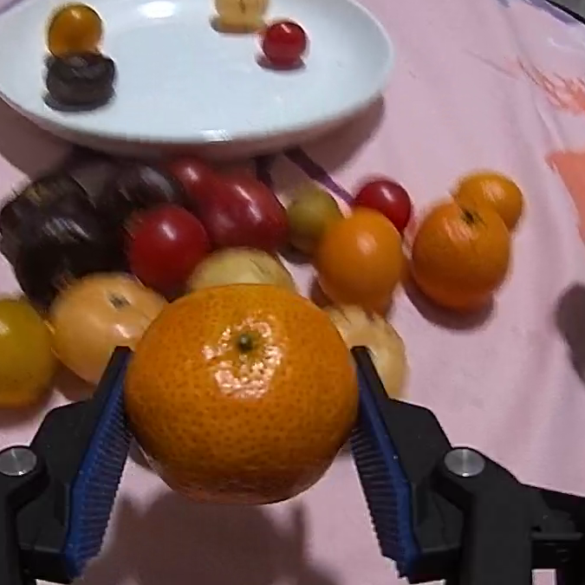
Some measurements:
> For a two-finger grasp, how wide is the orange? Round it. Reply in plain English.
Approximately 4 cm.
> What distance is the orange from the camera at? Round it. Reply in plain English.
9 cm from the camera.
